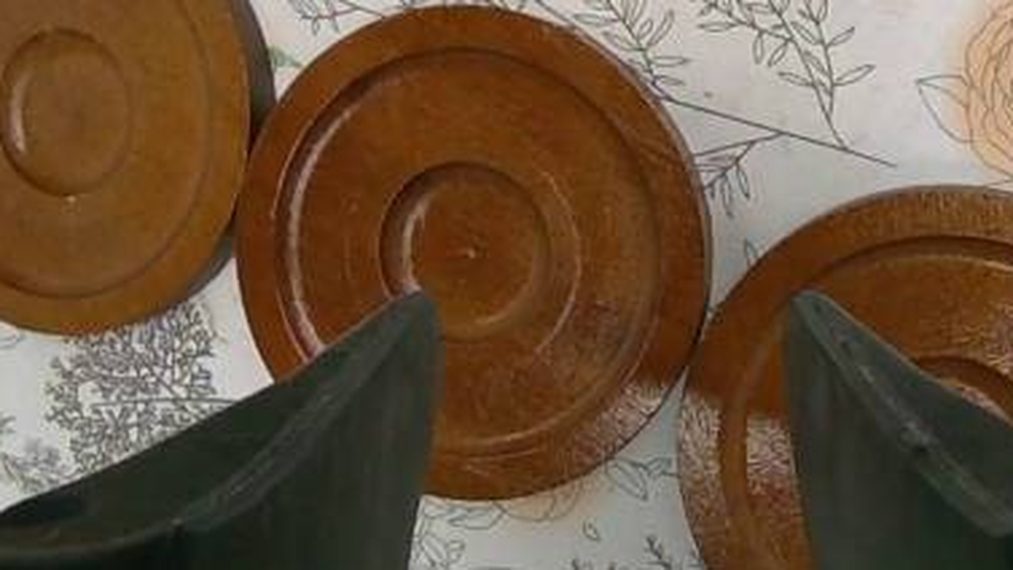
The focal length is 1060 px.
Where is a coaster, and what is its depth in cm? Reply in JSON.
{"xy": [466, 157], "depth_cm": 23.3}
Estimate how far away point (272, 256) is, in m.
0.243
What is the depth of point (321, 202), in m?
0.242
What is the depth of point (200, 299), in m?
0.261
